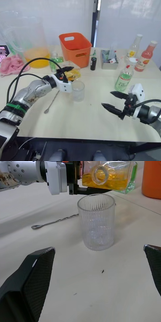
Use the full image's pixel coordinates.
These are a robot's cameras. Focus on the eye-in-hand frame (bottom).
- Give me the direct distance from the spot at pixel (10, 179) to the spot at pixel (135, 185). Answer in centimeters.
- 42.0 cm.
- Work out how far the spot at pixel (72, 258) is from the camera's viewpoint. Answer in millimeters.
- 269 mm.
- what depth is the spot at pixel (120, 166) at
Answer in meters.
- 0.217 m.
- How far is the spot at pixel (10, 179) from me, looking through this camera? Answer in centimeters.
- 26.9 cm.
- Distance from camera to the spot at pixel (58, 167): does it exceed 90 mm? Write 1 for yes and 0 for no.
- 1
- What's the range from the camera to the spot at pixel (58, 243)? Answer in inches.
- 12.0 in.
